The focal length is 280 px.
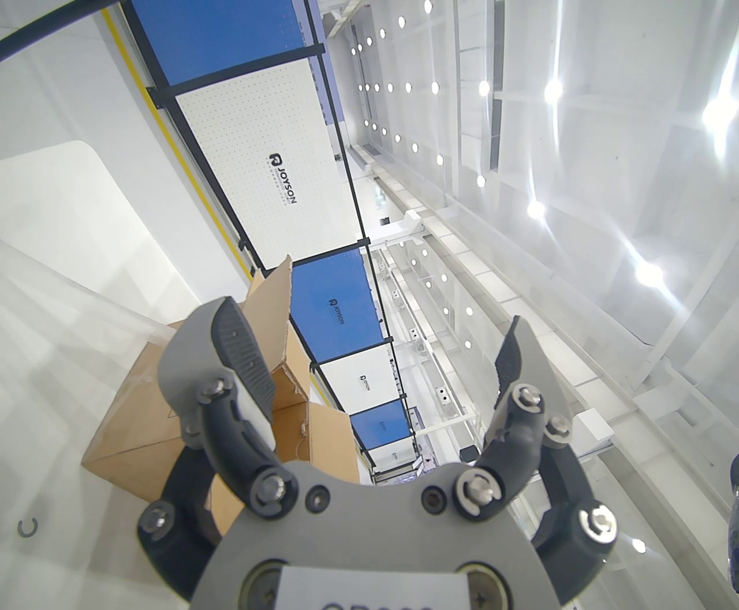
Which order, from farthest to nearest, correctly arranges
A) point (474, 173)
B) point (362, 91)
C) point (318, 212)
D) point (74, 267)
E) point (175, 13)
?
1. point (362, 91)
2. point (474, 173)
3. point (318, 212)
4. point (175, 13)
5. point (74, 267)

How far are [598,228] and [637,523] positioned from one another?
4.907 m

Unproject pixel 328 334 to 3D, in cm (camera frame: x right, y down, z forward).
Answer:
(-59.0, 35.9, 337.3)

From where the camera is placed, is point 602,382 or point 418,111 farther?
point 418,111

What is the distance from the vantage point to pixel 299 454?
0.547 metres

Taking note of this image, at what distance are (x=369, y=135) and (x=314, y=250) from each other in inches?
314.51

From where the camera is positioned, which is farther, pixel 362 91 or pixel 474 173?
pixel 362 91

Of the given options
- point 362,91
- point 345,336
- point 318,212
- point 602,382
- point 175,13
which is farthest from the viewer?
point 362,91

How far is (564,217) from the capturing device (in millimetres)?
4569

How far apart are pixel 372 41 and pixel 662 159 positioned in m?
7.834

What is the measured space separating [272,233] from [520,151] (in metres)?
4.803

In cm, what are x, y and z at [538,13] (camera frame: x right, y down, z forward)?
(230.0, -416.7, 352.0)

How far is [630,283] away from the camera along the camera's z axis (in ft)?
12.942

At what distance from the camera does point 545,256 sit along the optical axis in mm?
5248

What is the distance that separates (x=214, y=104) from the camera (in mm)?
1828

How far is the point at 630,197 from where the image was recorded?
3.520 meters

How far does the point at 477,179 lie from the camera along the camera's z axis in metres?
6.180

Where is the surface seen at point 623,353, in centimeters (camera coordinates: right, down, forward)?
(407.5, 79.7, 436.9)

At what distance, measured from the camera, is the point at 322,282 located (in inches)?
114.06

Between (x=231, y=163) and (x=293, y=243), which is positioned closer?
(x=231, y=163)

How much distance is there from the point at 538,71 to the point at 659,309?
396.2 centimetres

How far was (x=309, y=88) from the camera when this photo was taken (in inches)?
74.82

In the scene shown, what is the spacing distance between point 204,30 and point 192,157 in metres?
0.807
